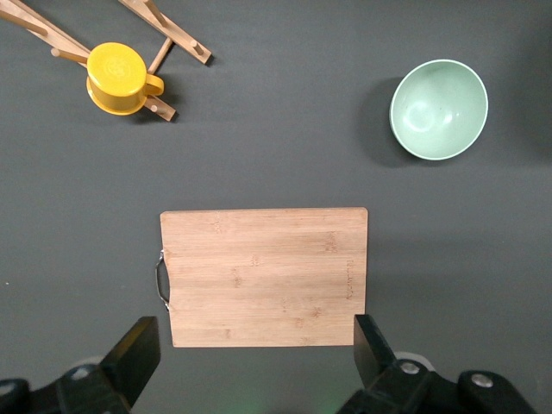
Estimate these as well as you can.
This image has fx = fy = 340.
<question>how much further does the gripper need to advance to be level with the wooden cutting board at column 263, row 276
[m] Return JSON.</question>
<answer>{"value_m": 0.382}</answer>
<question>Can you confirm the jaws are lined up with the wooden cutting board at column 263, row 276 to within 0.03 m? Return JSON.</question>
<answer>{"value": false}</answer>
